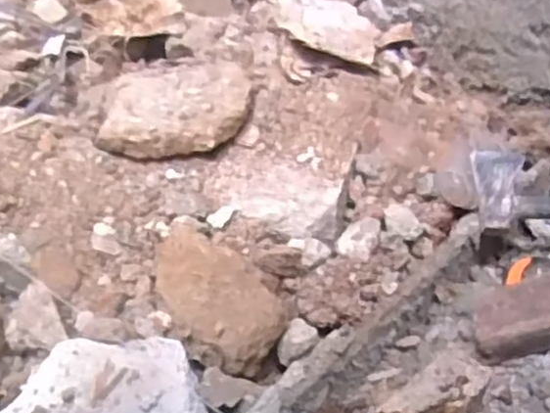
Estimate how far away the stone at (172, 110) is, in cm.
75.6
